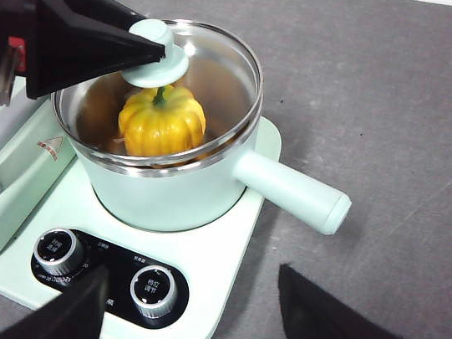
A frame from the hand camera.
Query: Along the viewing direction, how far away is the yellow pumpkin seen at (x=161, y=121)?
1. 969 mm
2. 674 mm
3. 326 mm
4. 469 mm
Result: 3. 326 mm
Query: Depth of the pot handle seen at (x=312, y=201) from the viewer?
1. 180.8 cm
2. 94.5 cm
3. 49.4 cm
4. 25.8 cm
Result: 4. 25.8 cm
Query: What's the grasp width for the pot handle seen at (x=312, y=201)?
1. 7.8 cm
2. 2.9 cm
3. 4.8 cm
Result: 2. 2.9 cm
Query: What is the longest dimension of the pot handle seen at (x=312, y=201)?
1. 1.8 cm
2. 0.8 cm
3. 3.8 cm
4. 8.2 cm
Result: 4. 8.2 cm
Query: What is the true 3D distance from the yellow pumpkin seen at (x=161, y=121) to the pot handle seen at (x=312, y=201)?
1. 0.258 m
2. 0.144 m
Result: 2. 0.144 m
